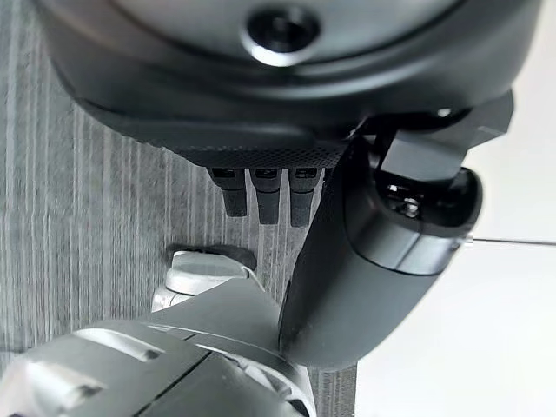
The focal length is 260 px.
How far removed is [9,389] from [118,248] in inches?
19.74

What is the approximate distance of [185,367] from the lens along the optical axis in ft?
0.323

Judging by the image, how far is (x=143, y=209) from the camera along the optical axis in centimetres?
52.7

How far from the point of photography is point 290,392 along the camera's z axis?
10.8 centimetres

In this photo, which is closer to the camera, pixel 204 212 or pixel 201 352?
pixel 201 352

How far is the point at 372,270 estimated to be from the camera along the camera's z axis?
6.5 cm

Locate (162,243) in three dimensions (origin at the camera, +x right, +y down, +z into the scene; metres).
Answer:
(-0.261, 0.051, 0.542)

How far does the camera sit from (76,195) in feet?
1.634

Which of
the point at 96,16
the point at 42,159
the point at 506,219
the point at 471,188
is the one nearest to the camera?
the point at 96,16

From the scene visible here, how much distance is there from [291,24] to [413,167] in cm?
4.0

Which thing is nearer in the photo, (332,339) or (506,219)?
(332,339)

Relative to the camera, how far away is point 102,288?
52.5 centimetres

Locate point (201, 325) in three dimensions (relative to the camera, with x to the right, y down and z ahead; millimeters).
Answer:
(-44, 53, 133)

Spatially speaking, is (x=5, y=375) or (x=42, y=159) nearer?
(x=5, y=375)

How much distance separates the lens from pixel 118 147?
0.506 metres

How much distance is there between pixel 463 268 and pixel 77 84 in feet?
1.508

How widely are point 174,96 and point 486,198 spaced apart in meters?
0.424

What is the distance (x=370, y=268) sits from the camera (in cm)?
6.5

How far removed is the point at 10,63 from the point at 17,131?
0.121 meters

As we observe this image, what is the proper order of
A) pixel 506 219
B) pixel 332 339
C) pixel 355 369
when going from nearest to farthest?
1. pixel 332 339
2. pixel 506 219
3. pixel 355 369

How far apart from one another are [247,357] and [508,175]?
15.22 inches

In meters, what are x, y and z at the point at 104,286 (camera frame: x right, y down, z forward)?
(-0.368, 0.134, 0.525)

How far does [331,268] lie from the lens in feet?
0.235
